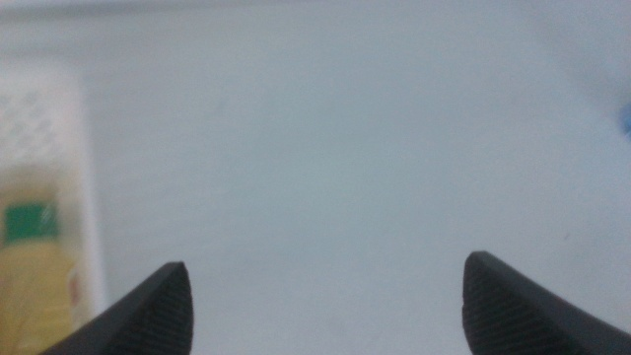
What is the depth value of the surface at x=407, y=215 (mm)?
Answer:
465mm
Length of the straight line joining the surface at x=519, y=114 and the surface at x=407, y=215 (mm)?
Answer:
218mm
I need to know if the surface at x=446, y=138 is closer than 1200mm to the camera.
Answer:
yes
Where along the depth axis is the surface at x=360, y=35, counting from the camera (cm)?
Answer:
55.8cm
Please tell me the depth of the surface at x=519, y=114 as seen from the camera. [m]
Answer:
0.560m
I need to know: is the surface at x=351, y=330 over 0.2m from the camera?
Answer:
yes
